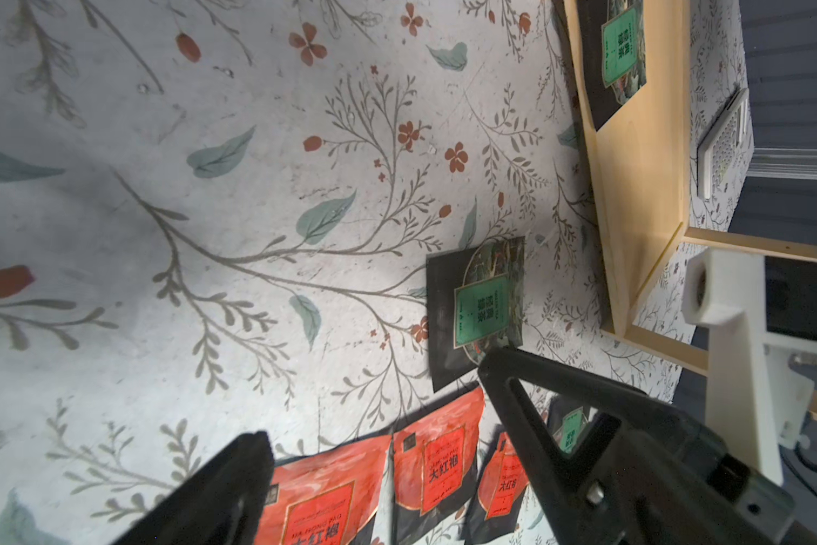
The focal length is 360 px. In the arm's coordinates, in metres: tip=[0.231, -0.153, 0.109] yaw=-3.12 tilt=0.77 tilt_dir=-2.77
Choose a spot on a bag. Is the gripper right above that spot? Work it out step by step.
Bag: at (325, 489)
Going straight down, the gripper lands at: (294, 326)
Gap right in the picture ≈ 0.006 m
Gap up in the picture ≈ -0.085 m
Picture right, in the arm's axes = (cos(yaw), sin(yaw)) = (cos(-3.12), sin(-3.12)) = (-1.000, -0.022)
Picture up, in the arm's axes = (-sin(yaw), cos(yaw)) = (0.022, -1.000)
Move = gap right * picture right + gap up * picture up = 0.006 * (-1.000, -0.022) + (-0.085) * (0.022, -1.000) = (-0.008, 0.085) m
Target = tip + move = (0.231, -0.153) + (-0.008, 0.085) = (0.223, -0.068) m
Length of the move = sqrt((-0.008)^2 + 0.085^2) = 0.085 m
Lined up (within 0.02 m)? 0.085 >= 0.02, so no
